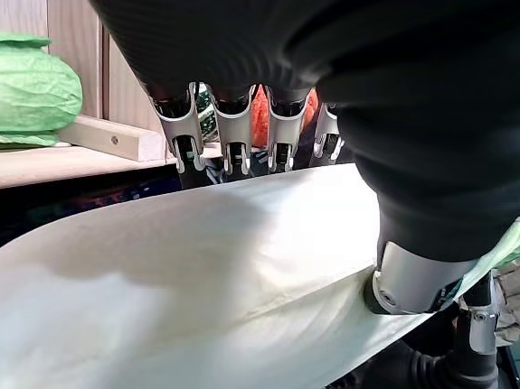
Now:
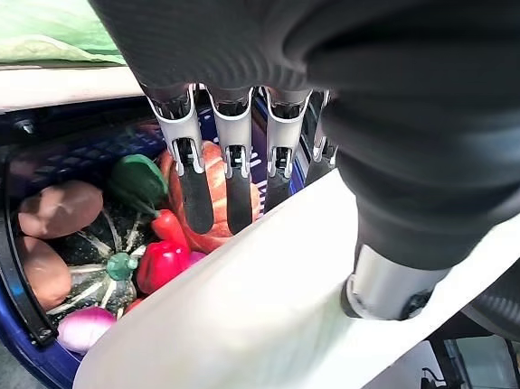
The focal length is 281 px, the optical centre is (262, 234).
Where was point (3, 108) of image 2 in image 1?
out of view
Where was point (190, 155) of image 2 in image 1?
on the gripper
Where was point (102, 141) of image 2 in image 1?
[20, 219]
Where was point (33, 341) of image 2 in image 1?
out of view
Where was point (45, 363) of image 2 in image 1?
out of view
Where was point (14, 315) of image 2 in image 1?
out of view
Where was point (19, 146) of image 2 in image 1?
out of view
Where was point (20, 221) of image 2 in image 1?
out of view
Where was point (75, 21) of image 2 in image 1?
out of view
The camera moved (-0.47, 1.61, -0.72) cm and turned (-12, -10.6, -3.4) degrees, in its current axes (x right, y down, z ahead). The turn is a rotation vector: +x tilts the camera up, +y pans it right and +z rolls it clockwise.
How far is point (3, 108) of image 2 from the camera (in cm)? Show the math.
Same point in image 1: out of view, so can't triangulate
Depth by eye ≈ 14.9 cm
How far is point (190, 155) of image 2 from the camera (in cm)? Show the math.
Same point in image 1: it moves with the camera, so can't triangulate
Depth by eye ≈ 13.5 cm
